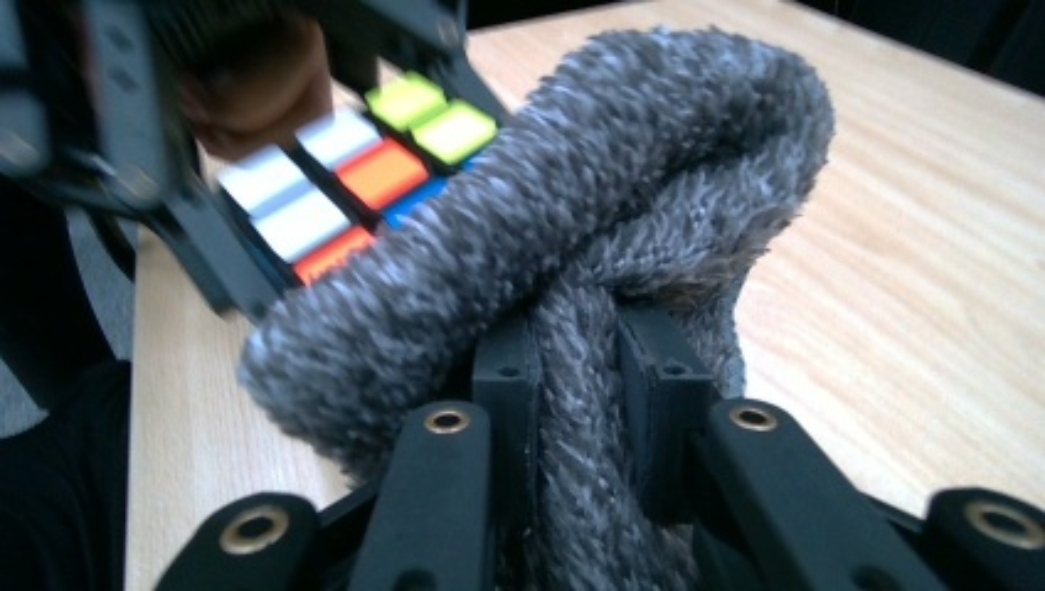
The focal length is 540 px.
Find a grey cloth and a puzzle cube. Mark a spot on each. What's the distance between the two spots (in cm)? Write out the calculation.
Grey cloth: pixel (580, 195), depth ~ 8.1 cm
Puzzle cube: pixel (358, 173), depth ~ 11.2 cm
Offset across the image ~ 4.4 cm
Depth offset = 11.2 - 8.1 = 3.1 cm
Total distance = sqrt(offset across the image**2 + depth offset**2) = sqrt(4.4**2 + 3.1**2) = 5.4 cm
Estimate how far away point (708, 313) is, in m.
0.099
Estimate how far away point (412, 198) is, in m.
0.109
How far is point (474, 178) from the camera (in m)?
0.079
